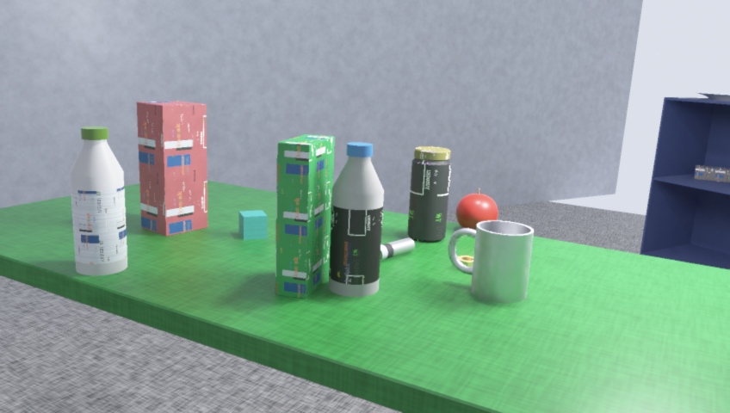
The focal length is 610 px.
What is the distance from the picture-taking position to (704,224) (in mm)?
2046

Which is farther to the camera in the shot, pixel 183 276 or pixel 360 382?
pixel 183 276

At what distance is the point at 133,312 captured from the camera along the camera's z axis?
2.232ft

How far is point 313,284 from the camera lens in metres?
0.717

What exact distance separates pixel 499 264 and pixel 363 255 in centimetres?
15.8

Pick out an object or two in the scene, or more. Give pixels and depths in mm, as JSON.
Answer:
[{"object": "block", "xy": [253, 224], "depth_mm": 911}, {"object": "box", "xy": [303, 213], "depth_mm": 671}, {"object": "bottle", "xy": [98, 206], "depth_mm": 719}, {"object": "mug", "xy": [497, 260], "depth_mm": 701}]

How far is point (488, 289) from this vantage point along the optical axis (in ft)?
2.338

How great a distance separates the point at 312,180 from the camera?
0.676m

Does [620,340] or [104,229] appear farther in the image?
[104,229]

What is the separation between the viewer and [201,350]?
2.234 m

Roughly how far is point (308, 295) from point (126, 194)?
2.043ft

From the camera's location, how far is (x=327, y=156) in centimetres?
71.9

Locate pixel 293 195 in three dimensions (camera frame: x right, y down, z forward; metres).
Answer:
(-0.080, -0.012, 0.670)

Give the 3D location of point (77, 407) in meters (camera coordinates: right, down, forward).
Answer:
(-0.873, 0.611, 1.840)

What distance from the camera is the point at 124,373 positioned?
204.6 centimetres

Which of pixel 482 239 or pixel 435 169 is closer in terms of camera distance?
pixel 482 239

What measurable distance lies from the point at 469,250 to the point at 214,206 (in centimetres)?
48.3

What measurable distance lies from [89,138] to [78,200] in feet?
0.241
